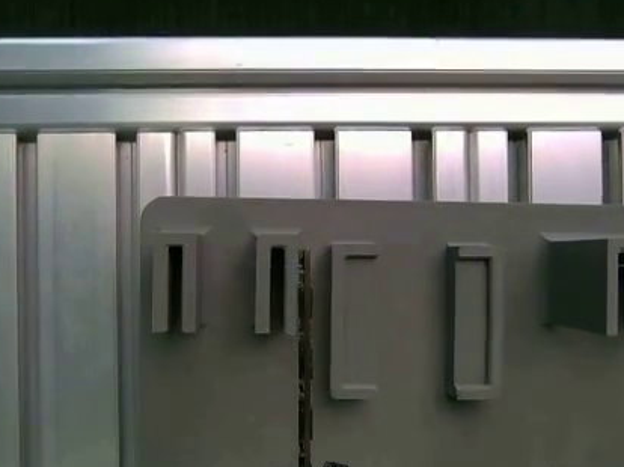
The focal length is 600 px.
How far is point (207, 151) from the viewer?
0.236 metres

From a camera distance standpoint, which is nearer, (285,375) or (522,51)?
(285,375)

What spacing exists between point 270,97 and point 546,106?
0.369 feet

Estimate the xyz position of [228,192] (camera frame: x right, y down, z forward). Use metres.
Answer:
(-0.034, -0.016, 0.238)

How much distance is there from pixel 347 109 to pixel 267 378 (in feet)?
0.365

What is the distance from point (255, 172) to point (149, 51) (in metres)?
0.063

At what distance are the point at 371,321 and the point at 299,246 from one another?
0.040 m

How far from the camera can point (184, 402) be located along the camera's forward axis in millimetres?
226

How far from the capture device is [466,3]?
3.742 ft

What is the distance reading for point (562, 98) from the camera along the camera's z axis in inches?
9.96

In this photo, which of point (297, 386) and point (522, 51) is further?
point (522, 51)

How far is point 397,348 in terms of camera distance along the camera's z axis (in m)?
0.234

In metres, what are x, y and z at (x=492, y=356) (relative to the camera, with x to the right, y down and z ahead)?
(0.067, 0.046, 0.227)

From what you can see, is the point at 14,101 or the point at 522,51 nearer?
the point at 14,101

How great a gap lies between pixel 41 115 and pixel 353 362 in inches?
6.08

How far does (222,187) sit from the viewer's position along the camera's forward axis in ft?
0.781

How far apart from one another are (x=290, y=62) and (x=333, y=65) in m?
0.017

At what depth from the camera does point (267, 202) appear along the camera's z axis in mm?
230

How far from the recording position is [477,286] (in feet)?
0.754

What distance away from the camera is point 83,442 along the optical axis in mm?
227

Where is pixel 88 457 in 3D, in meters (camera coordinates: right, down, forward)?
(-0.089, 0.089, 0.227)
